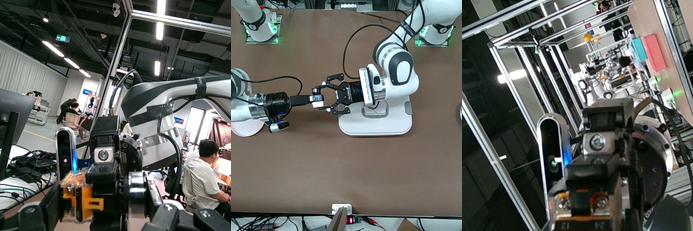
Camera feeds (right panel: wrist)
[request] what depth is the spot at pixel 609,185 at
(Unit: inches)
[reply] The spot at pixel 609,185 sits about 4.9 in away.
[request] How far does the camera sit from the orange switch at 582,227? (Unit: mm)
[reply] 115 mm from the camera.
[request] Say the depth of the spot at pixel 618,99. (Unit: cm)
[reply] The spot at pixel 618,99 sits about 18.6 cm away.
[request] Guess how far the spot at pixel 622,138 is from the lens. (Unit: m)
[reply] The spot at pixel 622,138 sits about 0.158 m away.
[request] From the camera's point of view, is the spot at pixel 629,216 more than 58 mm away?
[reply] Yes
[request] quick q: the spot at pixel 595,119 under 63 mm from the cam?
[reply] No
